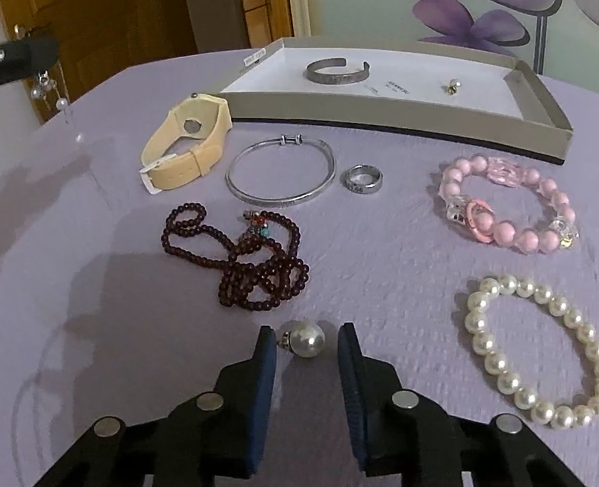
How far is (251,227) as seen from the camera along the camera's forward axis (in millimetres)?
165

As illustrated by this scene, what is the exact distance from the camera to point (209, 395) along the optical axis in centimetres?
7.2

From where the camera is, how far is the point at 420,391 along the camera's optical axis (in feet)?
0.34

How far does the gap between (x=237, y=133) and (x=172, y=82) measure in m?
0.21

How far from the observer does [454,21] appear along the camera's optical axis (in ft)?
1.77

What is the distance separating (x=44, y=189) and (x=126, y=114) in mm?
123

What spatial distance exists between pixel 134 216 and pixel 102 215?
0.03 m

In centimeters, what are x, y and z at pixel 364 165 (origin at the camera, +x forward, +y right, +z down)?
(18.8, 3.7, -4.4)

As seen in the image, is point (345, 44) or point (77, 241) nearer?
point (77, 241)

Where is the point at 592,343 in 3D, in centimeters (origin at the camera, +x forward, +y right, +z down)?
(9.5, 11.6, 3.9)

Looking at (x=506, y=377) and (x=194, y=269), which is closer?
(x=506, y=377)

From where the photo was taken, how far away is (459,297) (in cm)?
12.8

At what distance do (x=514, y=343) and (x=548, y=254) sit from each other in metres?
0.06

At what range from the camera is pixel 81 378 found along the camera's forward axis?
116 mm

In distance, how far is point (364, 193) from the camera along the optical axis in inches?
7.03

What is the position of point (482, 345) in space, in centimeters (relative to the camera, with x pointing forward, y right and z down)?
(10.8, 6.6, 3.7)

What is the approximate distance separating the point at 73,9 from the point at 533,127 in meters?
1.45

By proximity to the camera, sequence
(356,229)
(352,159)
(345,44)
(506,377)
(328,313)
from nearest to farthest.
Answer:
(506,377), (328,313), (356,229), (352,159), (345,44)

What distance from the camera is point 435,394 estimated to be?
0.10m

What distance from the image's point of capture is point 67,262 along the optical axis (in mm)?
178

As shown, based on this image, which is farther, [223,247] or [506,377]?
[223,247]

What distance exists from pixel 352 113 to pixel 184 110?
11.7 centimetres

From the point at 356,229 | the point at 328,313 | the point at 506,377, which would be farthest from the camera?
the point at 356,229
